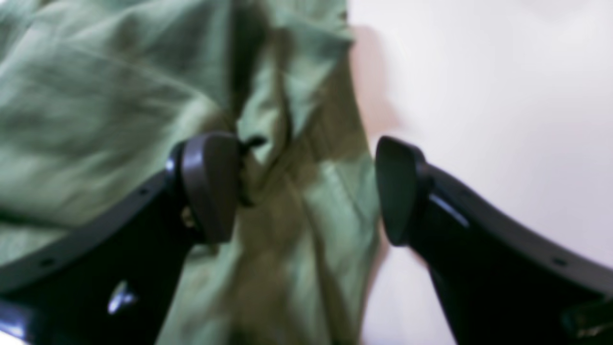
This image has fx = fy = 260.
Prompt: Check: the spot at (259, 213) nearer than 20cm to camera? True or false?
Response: True.

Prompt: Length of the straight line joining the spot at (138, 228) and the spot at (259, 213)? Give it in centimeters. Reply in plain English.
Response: The estimated distance from the spot at (259, 213) to the spot at (138, 228) is 5.2cm.

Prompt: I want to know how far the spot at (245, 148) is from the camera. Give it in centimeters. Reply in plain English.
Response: From where the picture was taken, the spot at (245, 148) is about 11.2cm away.

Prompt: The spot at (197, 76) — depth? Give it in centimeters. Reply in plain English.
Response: The distance between the lens and the spot at (197, 76) is 11.9cm.

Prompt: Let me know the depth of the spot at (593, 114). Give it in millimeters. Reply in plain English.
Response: The estimated depth of the spot at (593, 114) from the camera is 126mm.

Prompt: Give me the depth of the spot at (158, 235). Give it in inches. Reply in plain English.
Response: The camera sees the spot at (158, 235) at a depth of 2.8in.

